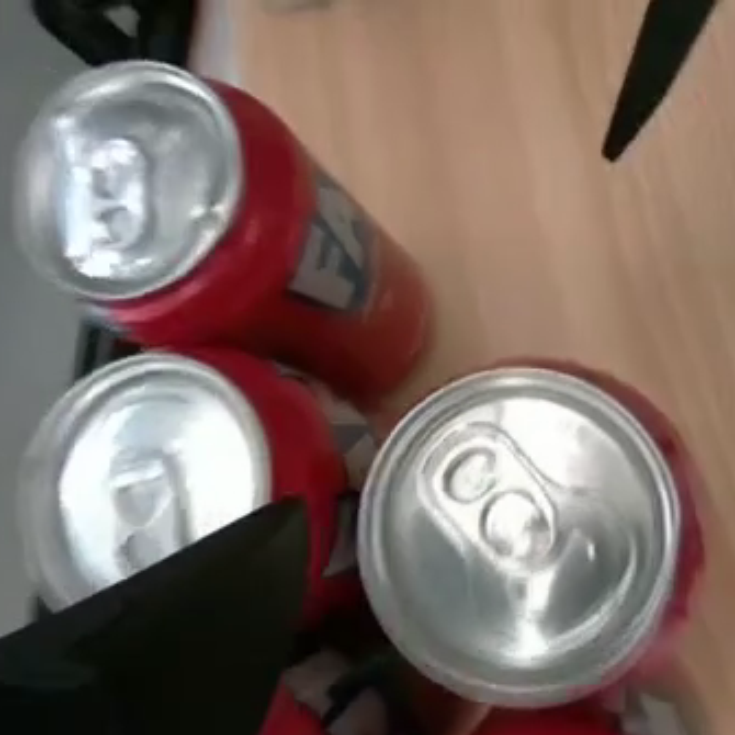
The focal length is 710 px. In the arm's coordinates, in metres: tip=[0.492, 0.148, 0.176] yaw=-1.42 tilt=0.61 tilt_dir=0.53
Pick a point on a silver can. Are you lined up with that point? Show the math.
Silver can: at (521, 503)
Where the gripper would land if lowered vertically: (539, 528)
Offset right in the image ≈ -0.002 m
Offset up in the image ≈ 0.004 m
Image right, in the arm's axes = (cos(yaw), sin(yaw)) = (cos(-1.42), sin(-1.42)) = (0.150, -0.989)
Image up, in the arm's axes = (-sin(yaw), cos(yaw)) = (0.989, 0.150)
Move = offset right × image right + offset up × image up = -0.002 × (0.150, -0.989) + 0.004 × (0.989, 0.150) = (0.004, 0.003) m
Goal = tip + move = (0.492, 0.148) + (0.004, 0.003) = (0.496, 0.151) m
Length of the move = √(0.004² + 0.003²) = 0.005 m
Lined up (within 0.02 m)? 0.005 < 0.02, so yes
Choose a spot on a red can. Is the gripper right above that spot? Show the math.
Red can: at (189, 222)
Where the gripper would land if lowered vertically: (539, 528)
Offset right in the image ≈ -0.069 m
Offset up in the image ≈ 0.061 m
Image right, in the arm's axes = (cos(yaw), sin(yaw)) = (cos(-1.42), sin(-1.42)) = (0.150, -0.989)
Image up, in the arm's axes = (-sin(yaw), cos(yaw)) = (0.989, 0.150)
Move = offset right × image right + offset up × image up = -0.069 × (0.150, -0.989) + 0.061 × (0.989, 0.150) = (0.050, 0.077) m
Goal = tip + move = (0.492, 0.148) + (0.050, 0.077) = (0.542, 0.225) m
Length of the move = √(0.050² + 0.077²) = 0.092 m
Lined up (within 0.02 m)? 0.092 ≥ 0.02, so no
